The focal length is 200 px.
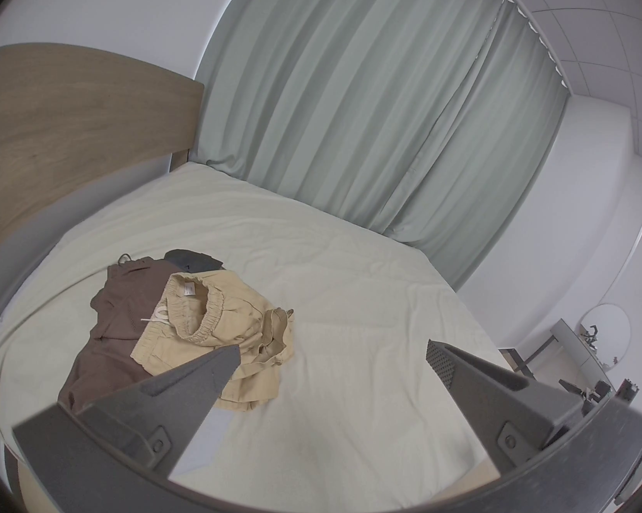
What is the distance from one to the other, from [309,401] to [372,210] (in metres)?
1.356

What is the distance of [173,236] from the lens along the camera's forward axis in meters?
0.536

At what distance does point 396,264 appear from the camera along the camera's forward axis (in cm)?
115.9

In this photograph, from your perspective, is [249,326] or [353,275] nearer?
[249,326]

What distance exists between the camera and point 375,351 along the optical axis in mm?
549

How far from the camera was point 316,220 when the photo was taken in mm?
1185

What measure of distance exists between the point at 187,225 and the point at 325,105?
99.2cm

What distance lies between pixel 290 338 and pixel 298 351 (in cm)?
10.4

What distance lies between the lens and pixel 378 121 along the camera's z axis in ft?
3.542

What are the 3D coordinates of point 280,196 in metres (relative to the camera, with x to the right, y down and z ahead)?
(-0.264, -0.382, 1.245)

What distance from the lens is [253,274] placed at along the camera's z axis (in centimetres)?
59.1

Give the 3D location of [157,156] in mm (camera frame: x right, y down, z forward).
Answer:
(-768, -455, 716)

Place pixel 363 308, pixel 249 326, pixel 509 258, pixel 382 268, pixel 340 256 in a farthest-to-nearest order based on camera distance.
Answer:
pixel 509 258
pixel 382 268
pixel 340 256
pixel 363 308
pixel 249 326

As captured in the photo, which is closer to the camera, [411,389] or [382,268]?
[411,389]

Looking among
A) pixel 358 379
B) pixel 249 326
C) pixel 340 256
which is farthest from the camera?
pixel 340 256

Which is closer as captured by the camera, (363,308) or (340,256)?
(363,308)

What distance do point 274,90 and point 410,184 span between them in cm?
108.6

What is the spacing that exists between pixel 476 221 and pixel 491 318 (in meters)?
1.019

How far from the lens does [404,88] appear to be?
939 millimetres

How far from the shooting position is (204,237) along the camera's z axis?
610mm

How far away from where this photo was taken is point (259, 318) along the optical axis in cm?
38.9

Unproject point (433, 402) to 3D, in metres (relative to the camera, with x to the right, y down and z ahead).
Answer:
(0.319, 0.427, 0.454)

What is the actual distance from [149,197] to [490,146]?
2.188 m
